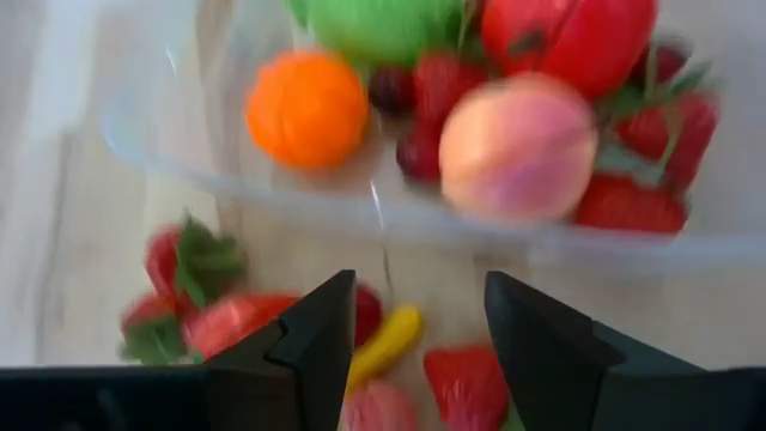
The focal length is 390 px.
To pick up the produce at column 306, row 107, how wide is it across? A rough figure will do.
5 centimeters
What depth does the camera see the red strawberry at column 620, row 205 at? A rough figure will do.
13 centimeters
If I'm looking through this camera, how far away is the produce at column 306, row 107? A rough figure will do.
15 centimeters
